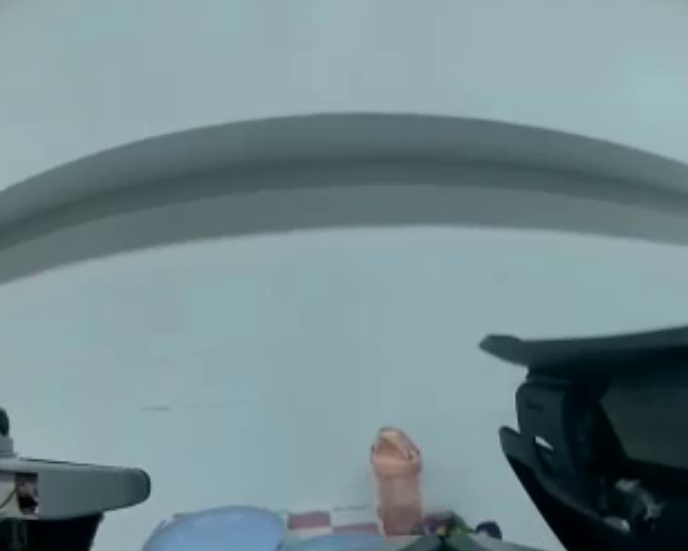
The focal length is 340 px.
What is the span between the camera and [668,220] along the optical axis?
684mm

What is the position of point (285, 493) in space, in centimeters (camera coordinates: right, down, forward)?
(-14.1, 43.1, 60.9)

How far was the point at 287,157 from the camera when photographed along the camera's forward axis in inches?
29.10

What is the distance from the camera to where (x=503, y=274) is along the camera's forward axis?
0.680m

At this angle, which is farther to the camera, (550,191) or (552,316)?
(550,191)

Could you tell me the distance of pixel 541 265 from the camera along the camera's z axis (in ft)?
2.224

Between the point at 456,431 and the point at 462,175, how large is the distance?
0.563 m

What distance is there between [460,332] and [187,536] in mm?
668

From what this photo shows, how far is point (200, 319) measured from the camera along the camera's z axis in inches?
28.01

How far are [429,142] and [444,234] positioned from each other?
0.190 meters

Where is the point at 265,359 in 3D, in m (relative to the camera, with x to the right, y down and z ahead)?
(-0.161, 0.162, 0.679)

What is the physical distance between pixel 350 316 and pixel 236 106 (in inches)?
17.54

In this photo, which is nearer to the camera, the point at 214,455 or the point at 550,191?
the point at 214,455

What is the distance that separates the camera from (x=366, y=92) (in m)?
0.614

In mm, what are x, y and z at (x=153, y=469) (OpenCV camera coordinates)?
(-440, 385, 649)

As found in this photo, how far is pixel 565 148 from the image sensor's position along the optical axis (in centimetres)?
62.9

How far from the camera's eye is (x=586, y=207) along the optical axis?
27.77 inches

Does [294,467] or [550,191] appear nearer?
[294,467]

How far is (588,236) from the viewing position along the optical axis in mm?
687

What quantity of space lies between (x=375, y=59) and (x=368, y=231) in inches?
13.27

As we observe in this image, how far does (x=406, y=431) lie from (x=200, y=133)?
2.255 feet
